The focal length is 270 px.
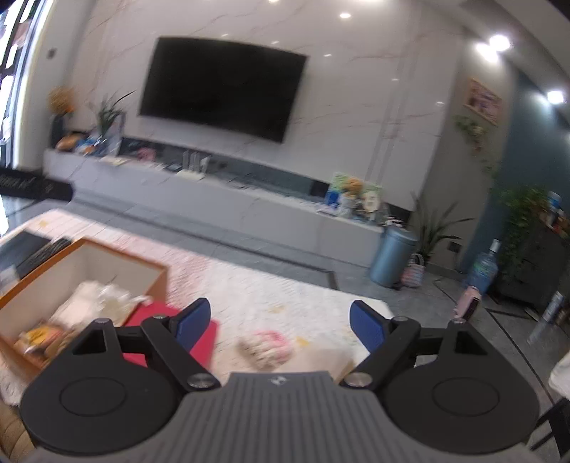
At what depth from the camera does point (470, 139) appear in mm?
1700

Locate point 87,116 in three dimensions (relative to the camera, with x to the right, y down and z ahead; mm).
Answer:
(-1752, -1101, 1720)

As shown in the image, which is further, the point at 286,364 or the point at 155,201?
the point at 155,201

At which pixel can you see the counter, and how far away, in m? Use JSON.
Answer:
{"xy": [285, 296], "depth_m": 0.647}

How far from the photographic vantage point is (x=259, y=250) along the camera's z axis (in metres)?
1.707

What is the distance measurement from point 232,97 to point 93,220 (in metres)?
1.246

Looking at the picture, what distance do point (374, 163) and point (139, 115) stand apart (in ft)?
5.997

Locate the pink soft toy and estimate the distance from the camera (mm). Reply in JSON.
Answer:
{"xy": [266, 347], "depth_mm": 422}

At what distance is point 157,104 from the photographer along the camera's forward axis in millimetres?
1633

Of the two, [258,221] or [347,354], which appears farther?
[258,221]

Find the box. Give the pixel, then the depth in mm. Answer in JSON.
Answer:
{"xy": [162, 274], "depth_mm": 410}

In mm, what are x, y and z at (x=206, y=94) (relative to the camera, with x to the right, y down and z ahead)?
(-531, -1004, 1610)

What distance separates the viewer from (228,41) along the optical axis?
1.447 m

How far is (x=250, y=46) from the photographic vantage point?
146.4 cm

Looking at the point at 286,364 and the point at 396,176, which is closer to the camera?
the point at 286,364

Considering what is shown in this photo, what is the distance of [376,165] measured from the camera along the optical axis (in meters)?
1.853

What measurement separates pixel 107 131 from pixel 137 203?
0.696m

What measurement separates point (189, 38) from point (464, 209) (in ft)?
8.553

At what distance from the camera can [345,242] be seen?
1.834 m

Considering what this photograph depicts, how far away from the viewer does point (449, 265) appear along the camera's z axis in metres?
2.143
